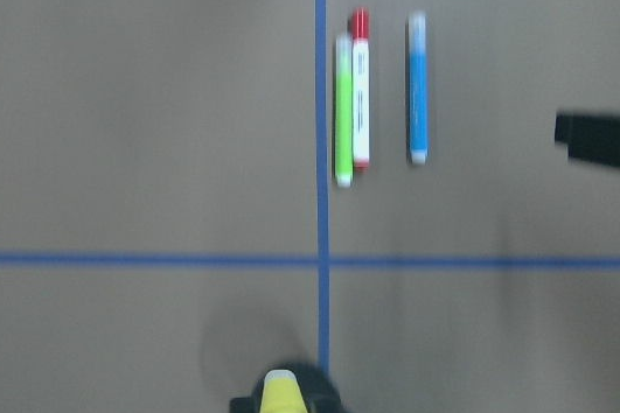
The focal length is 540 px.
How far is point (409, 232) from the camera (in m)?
0.503
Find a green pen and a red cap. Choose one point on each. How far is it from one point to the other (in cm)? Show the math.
Green pen: pixel (343, 44), depth ~ 49.7 cm
Red cap: pixel (359, 21), depth ~ 49.9 cm
Difference in the image plane ~ 2.6 cm
Depth difference = 49.9 - 49.7 = 0.2 cm
Total distance = sqrt(difference in the image plane**2 + depth difference**2) = sqrt(2.6**2 + 0.2**2) = 2.6 cm
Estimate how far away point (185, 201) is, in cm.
50.3
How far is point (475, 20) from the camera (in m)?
0.511
